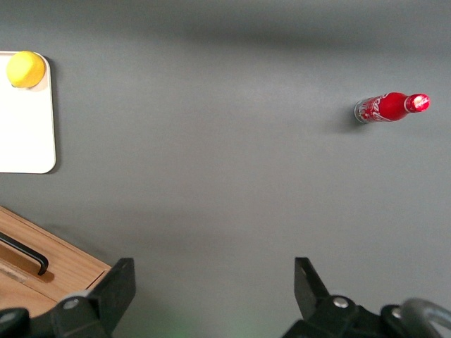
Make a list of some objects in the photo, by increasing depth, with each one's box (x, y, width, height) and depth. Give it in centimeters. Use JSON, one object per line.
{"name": "red coca-cola bottle", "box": [354, 92, 76, 31], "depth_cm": 46.0}
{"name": "yellow lemon", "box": [6, 51, 39, 37], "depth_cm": 54.6}
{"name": "wooden drawer cabinet", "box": [0, 207, 110, 109], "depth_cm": 54.7}
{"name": "white tray", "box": [0, 51, 56, 122], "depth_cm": 60.9}

